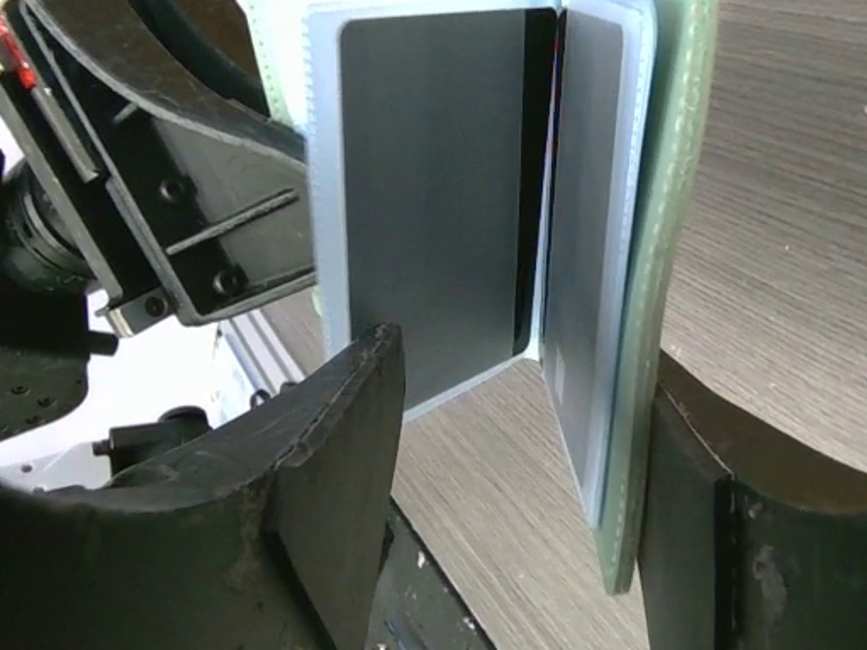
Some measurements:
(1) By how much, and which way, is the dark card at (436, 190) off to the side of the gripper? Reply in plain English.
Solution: It comes to 0.014m to the left.
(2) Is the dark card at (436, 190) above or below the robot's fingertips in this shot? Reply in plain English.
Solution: In the shot, the dark card at (436, 190) is above the robot's fingertips.
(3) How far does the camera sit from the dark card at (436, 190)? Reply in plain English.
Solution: I'd estimate 0.144m.
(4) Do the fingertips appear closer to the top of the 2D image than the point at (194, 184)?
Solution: No.
